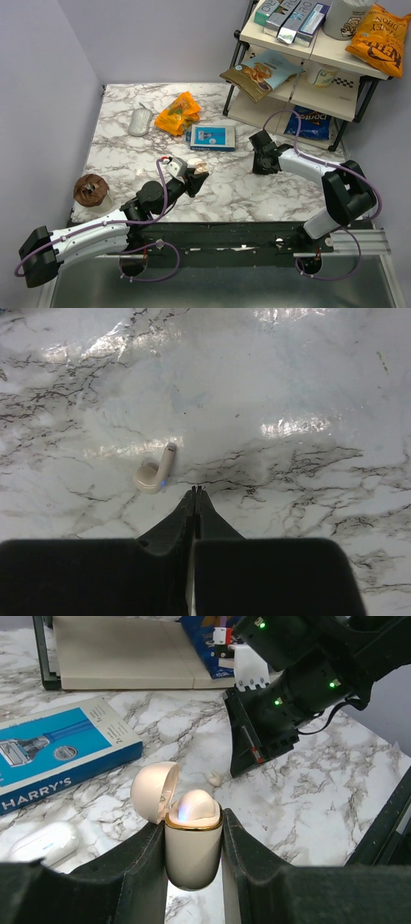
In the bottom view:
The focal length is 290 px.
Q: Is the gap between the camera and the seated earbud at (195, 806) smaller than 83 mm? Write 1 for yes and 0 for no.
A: 0
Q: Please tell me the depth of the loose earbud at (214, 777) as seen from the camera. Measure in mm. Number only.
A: 429
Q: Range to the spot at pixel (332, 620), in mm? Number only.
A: 229
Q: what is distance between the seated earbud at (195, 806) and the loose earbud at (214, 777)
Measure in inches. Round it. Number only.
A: 13
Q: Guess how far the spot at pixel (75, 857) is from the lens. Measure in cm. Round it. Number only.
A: 31
